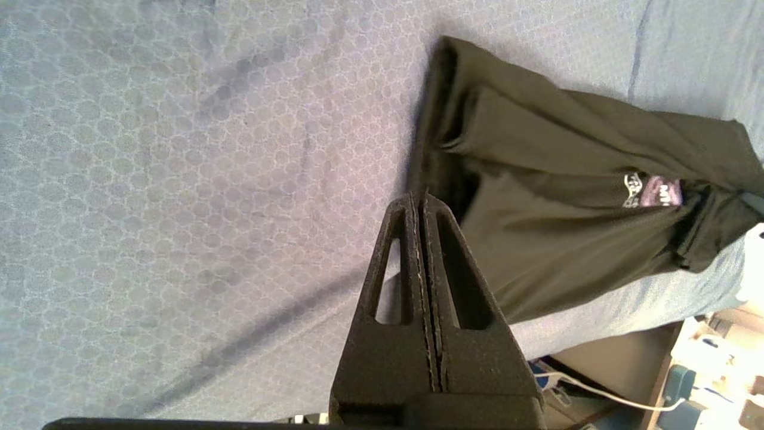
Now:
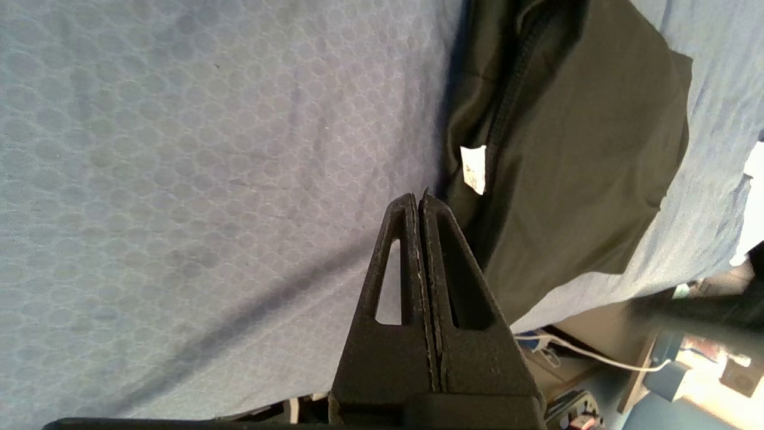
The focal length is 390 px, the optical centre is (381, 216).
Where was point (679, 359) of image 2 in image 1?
[693, 399]
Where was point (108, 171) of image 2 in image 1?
[159, 204]
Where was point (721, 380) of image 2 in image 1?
[740, 421]
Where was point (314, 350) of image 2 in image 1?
[319, 365]
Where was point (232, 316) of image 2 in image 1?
[249, 329]
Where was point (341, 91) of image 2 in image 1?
[344, 140]
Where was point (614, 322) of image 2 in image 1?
[624, 358]
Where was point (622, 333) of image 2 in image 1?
[633, 370]
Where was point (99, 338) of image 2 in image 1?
[142, 342]
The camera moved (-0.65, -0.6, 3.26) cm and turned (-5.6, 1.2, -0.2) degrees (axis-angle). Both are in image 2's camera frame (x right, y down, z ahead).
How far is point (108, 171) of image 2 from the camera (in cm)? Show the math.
Match in image 1: (159, 204)
Lens distortion: small
With the camera's turn undone = (159, 204) rotated by (5.6, -1.2, 0.2) degrees = (146, 164)
Disparity in x = 146 − 108 = 38 px
Pixels from centre = 146 − 381 = -235 px
Depth = (focal length × move right − pixels from centre × move ahead) ÷ disparity = (390 × (-0.65) − (-235) × 3.26) ÷ 38 = (-253.5 − (-766.1)) ÷ 38 = 512.6 ÷ 38 = 13.5 cm
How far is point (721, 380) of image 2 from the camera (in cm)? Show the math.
Match in image 1: (740, 421)
Lens distortion: small
With the camera's turn undone = (740, 421) rotated by (5.6, -1.2, 0.2) degrees = (709, 373)
Disparity in x = 709 − 721 = -12 px
Pixels from centre = 709 − 381 = 328 px
Depth = (focal length × move right − pixels from centre × move ahead) ÷ disparity = (390 × (-0.65) − 328 × 3.26) ÷ (-12) = (-253.5 − 1069.28) ÷ (-12) = -1322.78 ÷ (-12) = 110.2 cm
